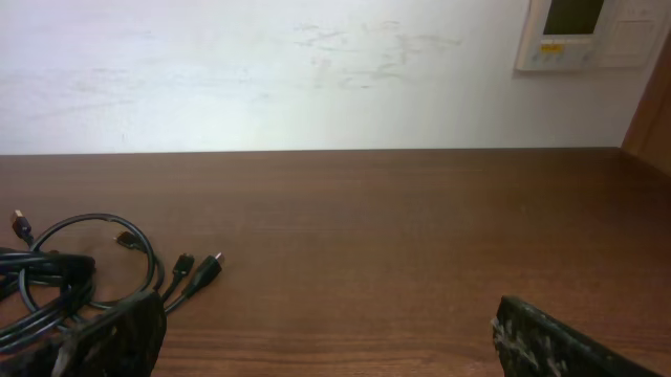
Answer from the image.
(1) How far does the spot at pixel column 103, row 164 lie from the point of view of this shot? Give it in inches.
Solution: about 22.7 inches
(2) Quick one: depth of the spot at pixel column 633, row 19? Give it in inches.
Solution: about 20.9 inches
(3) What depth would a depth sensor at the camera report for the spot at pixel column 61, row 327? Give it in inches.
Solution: about 10.7 inches
